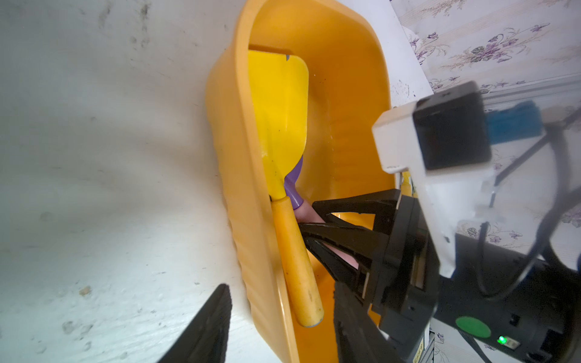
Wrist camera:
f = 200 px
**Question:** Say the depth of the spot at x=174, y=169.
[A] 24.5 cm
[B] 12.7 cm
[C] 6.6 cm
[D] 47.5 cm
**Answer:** B

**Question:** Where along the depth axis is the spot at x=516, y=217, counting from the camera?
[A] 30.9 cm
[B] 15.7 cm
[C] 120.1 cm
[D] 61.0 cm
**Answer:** D

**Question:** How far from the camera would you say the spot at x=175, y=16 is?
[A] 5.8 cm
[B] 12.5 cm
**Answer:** B

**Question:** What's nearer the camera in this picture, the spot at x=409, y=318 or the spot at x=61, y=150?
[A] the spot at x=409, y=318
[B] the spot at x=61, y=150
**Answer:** B

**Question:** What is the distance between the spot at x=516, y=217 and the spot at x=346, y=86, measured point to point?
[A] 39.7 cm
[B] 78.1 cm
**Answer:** B

